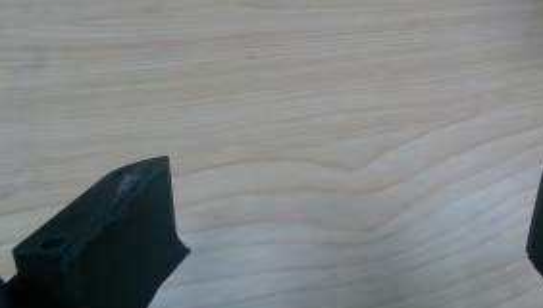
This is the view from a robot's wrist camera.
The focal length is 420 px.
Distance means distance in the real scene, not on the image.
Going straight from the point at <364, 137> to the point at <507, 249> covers 6.5 cm.
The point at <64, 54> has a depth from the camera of 19.7 cm.
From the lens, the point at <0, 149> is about 16.5 cm away.
